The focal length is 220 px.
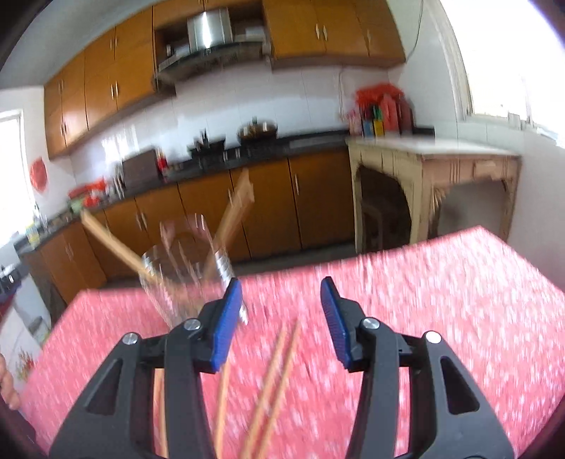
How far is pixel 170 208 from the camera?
1335 millimetres

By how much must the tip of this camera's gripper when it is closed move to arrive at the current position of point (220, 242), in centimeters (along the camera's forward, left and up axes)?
(12.9, 7.6, 2.1)

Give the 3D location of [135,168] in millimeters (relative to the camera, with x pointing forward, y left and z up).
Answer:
(1632, 1369, 574)

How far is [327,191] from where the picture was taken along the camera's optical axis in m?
1.38

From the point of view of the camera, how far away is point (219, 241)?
0.847 feet

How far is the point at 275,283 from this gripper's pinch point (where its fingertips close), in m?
0.28

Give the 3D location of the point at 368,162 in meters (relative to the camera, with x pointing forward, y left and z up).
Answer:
(0.982, -0.428, 0.337)

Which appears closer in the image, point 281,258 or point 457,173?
point 457,173

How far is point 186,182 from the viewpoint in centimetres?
127.7

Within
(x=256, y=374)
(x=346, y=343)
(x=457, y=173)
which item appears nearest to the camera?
(x=346, y=343)

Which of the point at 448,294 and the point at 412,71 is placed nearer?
the point at 448,294

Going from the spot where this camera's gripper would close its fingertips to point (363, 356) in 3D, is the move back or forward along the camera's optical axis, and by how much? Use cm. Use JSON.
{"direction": "back", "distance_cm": 6.5}

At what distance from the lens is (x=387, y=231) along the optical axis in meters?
1.04

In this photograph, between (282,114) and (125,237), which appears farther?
(282,114)

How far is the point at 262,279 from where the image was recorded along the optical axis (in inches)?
16.54

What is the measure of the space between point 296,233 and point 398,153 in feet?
3.08

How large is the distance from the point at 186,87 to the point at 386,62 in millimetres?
1730

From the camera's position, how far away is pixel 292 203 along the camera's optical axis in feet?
4.60

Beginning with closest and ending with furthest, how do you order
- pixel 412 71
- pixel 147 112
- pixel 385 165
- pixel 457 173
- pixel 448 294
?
pixel 448 294
pixel 457 173
pixel 385 165
pixel 412 71
pixel 147 112

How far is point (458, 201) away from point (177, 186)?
6.420 ft

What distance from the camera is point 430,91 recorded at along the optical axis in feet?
3.50

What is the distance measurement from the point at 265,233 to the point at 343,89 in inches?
56.07

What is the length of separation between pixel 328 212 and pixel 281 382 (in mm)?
1307

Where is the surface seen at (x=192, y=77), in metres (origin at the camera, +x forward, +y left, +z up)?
(1.389, 0.752, 1.296)

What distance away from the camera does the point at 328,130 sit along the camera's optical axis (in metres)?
1.72

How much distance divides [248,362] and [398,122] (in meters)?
1.80

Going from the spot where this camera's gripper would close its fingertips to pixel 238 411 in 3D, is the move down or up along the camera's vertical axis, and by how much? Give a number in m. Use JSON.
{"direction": "down", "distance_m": 0.178}
